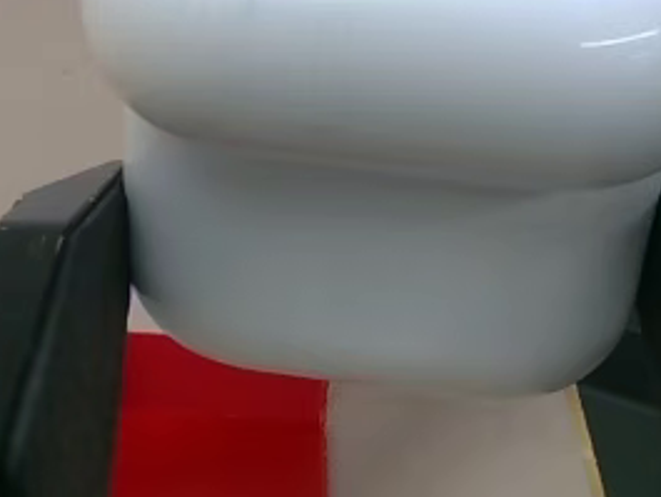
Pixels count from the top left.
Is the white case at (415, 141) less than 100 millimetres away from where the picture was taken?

yes

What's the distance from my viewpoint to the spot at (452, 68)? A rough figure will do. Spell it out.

seventy-two millimetres

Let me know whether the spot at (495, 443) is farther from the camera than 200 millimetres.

yes

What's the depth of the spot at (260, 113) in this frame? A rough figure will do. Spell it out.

seventy-six millimetres

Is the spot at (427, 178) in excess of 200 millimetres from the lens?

no

